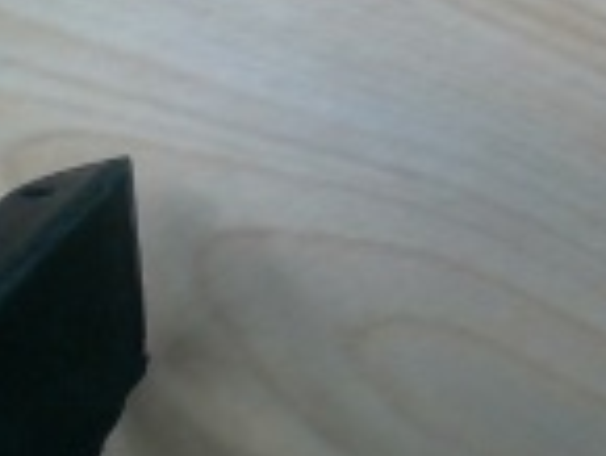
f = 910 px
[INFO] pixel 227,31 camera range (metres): 0.127
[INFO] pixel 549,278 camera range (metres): 0.106
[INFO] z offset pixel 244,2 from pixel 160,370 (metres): 0.020
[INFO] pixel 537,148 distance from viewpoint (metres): 0.113
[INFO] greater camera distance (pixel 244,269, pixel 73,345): pixel 244,269
